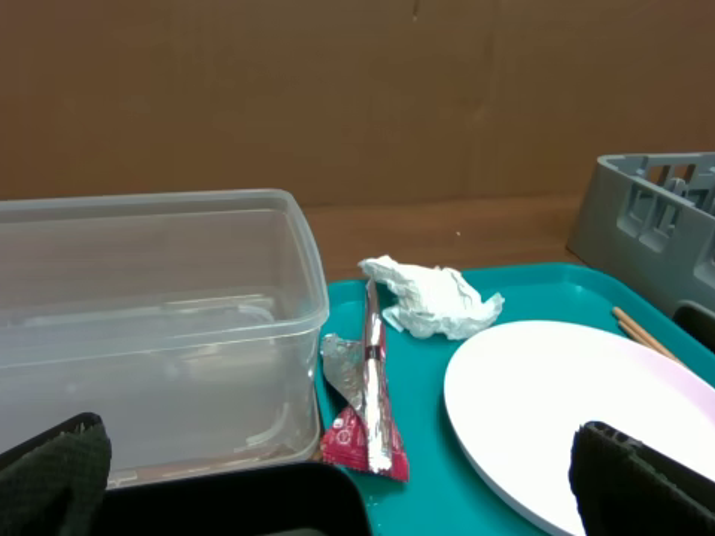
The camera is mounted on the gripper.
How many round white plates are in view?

There is one round white plate.

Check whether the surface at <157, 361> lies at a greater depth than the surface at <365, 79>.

Nope.

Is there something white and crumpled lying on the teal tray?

Yes, a crumpled white piece that looks like tissue is lying on the tray.

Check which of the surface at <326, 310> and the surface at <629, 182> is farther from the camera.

Comparing the surface at <326, 310> with the surface at <629, 182>, the object at greater depth is the surface at <629, 182>.

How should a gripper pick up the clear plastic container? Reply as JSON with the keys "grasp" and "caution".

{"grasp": "Pinch one of the side walls at the rim, with one finger inside and one outside.", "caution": "Squeeze gently so the thin plastic does not bend, and keep it level while lifting."}

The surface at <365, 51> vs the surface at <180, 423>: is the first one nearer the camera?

Nope.

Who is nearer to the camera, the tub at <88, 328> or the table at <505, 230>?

When the tub at <88, 328> and the table at <505, 230> are compared by distance to the camera, the closer is the tub.

